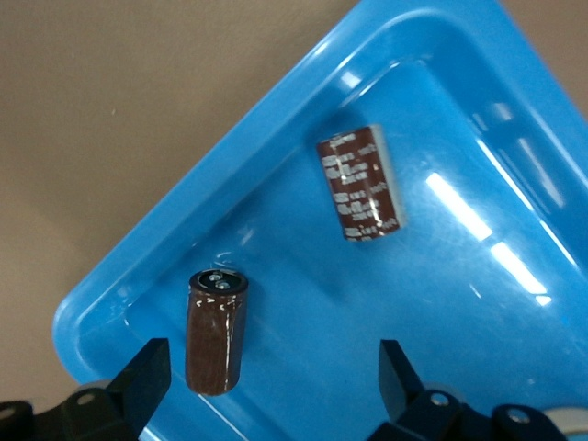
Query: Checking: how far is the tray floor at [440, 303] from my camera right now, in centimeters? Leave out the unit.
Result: 19
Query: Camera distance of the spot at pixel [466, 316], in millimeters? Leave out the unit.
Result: 187
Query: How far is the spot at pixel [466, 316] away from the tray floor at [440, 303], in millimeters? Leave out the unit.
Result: 16
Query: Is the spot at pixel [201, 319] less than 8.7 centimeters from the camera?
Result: No.
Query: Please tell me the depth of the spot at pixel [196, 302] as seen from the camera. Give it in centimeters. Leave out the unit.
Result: 17
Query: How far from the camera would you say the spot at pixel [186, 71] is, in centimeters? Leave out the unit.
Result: 17
